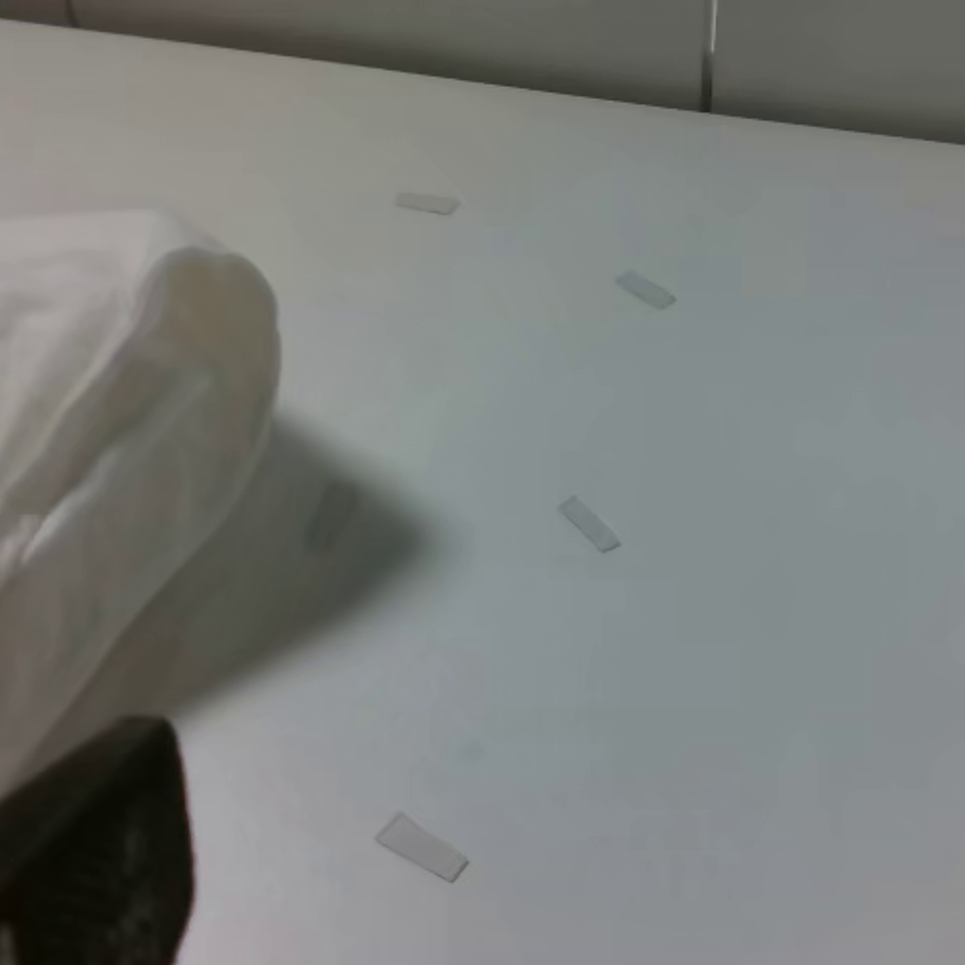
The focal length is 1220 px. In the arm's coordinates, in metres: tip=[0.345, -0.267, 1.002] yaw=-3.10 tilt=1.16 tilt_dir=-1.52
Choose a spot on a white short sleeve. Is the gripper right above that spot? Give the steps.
White short sleeve: pixel (91, 425)
Where the gripper would land: below the image
Gap right in the image ≈ -0.164 m
Gap up in the image ≈ 0.227 m
Image right, in the arm's axes = (cos(yaw), sin(yaw)) = (cos(-3.10), sin(-3.10)) = (-0.999, -0.042)
Image up, in the arm's axes = (-sin(yaw), cos(yaw)) = (0.042, -0.999)
Move = gap right × image right + gap up × image up = -0.164 × (-0.999, -0.042) + 0.227 × (0.042, -0.999) = (0.173, -0.220) m
Goal = tip + move = (0.345, -0.267) + (0.173, -0.220) = (0.518, -0.487) m
Length of the move = √(0.173² + (-0.220)²) = 0.280 m
Lined up (within 0.02 m)? 0.280 ≥ 0.02, so no
